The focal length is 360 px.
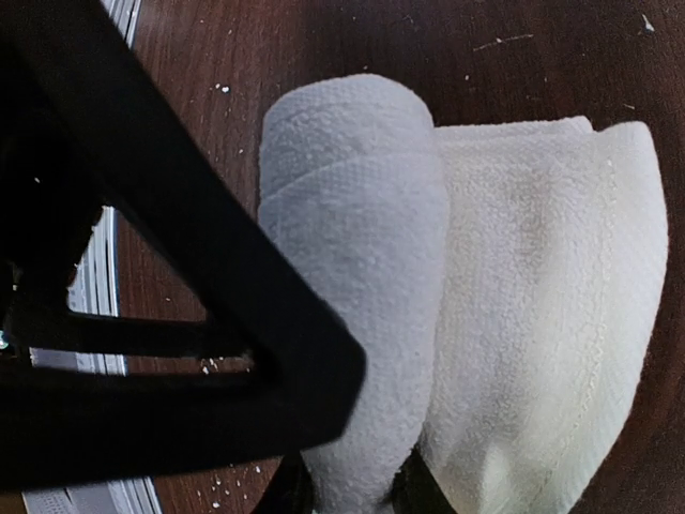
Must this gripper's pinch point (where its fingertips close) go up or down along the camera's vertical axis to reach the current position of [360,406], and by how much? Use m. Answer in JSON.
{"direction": "up", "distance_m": 0.027}

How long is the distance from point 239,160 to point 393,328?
103mm

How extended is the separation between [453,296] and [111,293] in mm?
232

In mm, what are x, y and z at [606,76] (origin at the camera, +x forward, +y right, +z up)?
(67, 65, 45)

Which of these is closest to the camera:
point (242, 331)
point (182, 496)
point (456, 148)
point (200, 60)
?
point (242, 331)

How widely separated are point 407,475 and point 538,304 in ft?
0.157

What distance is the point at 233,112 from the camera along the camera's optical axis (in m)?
0.138

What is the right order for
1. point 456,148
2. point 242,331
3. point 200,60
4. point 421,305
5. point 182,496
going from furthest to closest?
point 182,496 > point 200,60 > point 456,148 > point 421,305 > point 242,331

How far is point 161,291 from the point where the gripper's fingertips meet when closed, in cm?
13.3

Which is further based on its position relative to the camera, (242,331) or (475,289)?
(475,289)

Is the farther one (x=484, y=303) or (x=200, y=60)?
(x=200, y=60)

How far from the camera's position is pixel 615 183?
0.065 meters

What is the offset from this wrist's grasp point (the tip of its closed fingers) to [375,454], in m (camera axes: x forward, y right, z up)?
(-0.028, 0.004, 0.016)

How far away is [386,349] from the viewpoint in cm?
6.2

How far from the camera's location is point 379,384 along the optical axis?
0.062m

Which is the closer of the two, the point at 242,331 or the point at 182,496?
the point at 242,331

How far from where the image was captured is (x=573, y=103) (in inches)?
2.89

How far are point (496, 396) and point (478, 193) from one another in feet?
0.159

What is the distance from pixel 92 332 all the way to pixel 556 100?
0.135 m

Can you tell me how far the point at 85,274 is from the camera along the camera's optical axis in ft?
0.799

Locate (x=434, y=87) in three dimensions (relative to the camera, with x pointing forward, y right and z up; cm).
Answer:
(9.3, 2.4, 4.7)

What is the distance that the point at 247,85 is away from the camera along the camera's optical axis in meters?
0.134

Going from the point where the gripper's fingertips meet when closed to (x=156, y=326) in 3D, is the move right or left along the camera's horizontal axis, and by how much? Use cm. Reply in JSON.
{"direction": "left", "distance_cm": 5.3}

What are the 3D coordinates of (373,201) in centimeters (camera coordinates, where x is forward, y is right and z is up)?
(6.1, 0.4, 0.9)

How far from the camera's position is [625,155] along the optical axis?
2.53 inches

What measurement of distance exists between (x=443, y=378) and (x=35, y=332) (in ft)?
0.358

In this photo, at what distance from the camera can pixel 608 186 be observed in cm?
6.6
